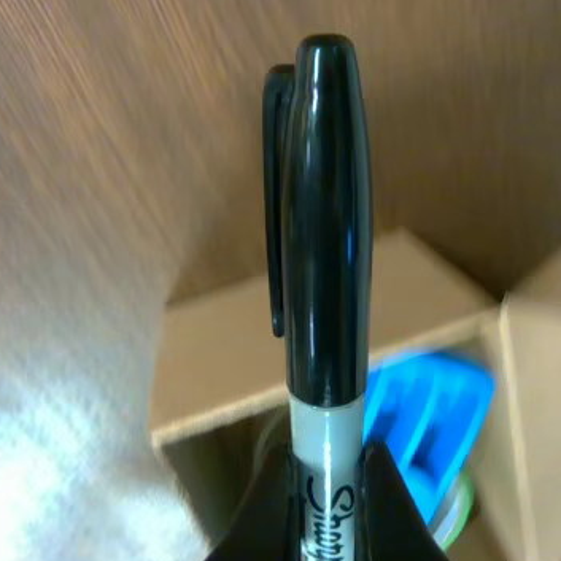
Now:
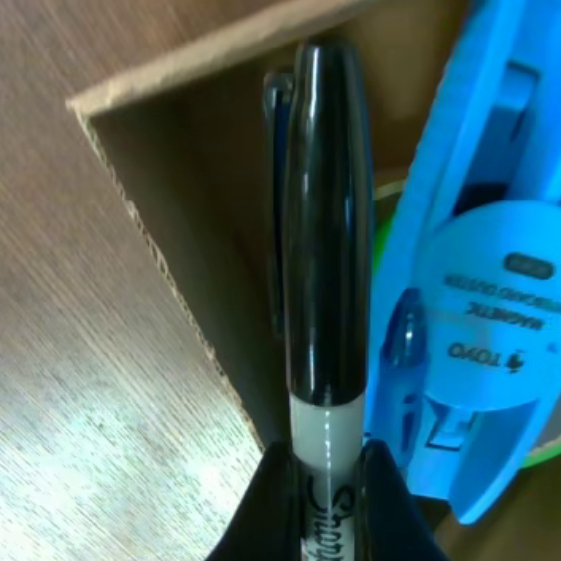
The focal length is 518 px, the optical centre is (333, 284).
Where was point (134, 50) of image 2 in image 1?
[149, 287]
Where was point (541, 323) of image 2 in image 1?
hidden
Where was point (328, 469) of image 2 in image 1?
moved
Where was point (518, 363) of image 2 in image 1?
hidden
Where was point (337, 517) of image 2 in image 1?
moved
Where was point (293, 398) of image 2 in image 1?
on the gripper
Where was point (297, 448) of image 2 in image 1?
on the gripper
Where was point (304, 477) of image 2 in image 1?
on the gripper
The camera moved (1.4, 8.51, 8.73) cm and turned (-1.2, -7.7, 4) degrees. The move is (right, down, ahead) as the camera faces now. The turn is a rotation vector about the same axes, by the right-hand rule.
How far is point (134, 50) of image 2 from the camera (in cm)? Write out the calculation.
Same point in image 1: (149, 287)
Lens distortion: small
Without the rotation = (149, 287) rotated by (1.2, 7.7, -4) degrees = (224, 286)
Disparity in y = 286 − 50 = 236 px
Pixels from centre = 286 − 284 = 2 px
Depth = (focal length × move down − pixels from centre × move ahead) / disparity = (518 × 8.51 − 2 × 8.73) / 236 = (4408.18 − 17.46) / 236 = 4390.72 / 236 = 18.6 cm
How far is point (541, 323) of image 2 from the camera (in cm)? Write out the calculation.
Same point in image 1: hidden, so can't triangulate
Estimated depth ≈ 12.8 cm
